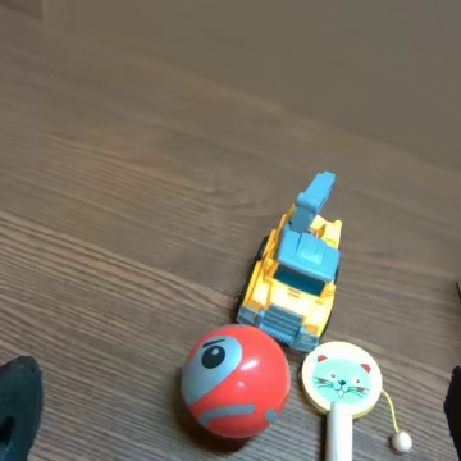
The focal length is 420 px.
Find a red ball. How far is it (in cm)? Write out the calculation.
Location: (236, 379)
Endpoints: (182, 381), (290, 381)
Apparent size = 290 - 182 = 108 px
Actual size ≈ 5.6 cm
Depth = focal length × actual size / apparent size = 420 × 5.6 / 108 = 21.8 cm
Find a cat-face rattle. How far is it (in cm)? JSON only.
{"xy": [341, 375], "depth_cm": 26.5}
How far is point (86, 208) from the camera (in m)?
0.341
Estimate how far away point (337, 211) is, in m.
0.435
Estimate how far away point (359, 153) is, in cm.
55.4
